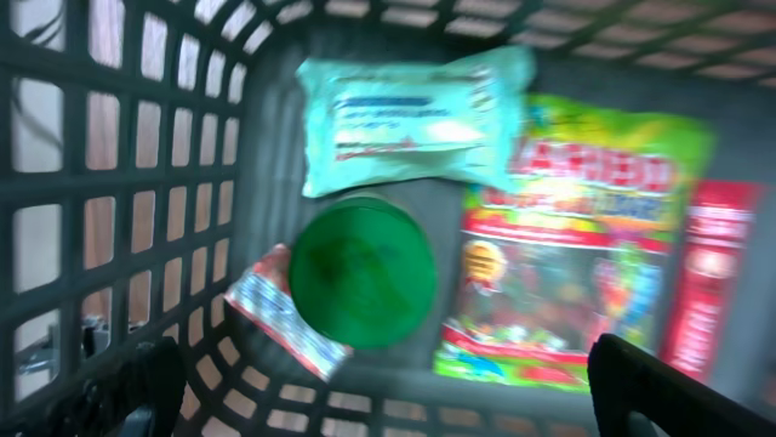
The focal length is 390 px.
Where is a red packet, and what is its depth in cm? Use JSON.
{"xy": [723, 204], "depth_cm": 24.6}
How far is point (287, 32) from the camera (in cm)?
22.6
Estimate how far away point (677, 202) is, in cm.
24.0
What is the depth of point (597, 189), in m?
0.229
